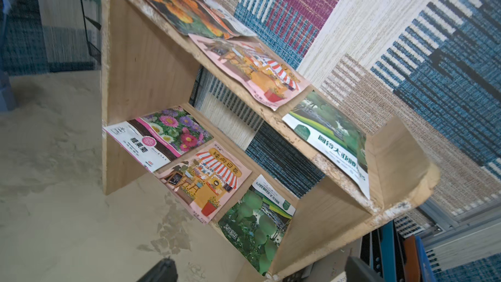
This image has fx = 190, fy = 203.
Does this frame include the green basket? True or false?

False

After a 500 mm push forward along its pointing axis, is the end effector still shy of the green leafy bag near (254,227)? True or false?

False

